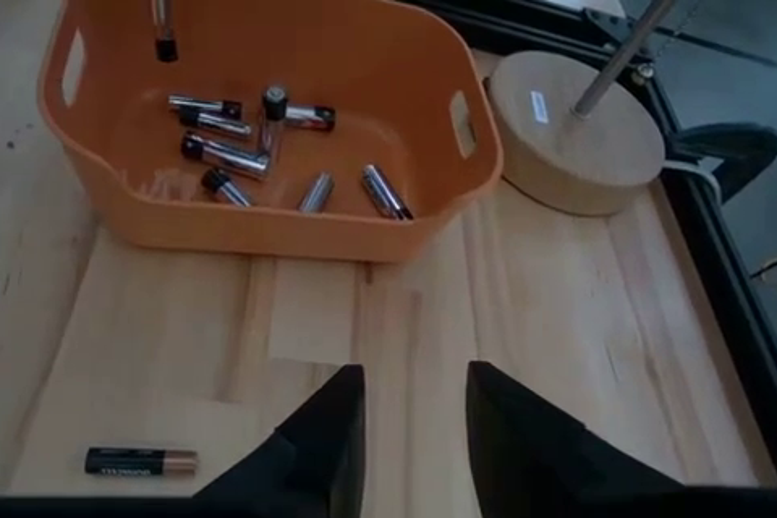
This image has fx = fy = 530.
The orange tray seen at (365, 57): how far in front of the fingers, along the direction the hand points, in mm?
257
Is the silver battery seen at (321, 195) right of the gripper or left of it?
left
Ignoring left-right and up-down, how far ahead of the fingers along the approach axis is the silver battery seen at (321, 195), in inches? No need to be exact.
8
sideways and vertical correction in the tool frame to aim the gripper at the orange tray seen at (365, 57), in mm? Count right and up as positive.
[-3, 79]
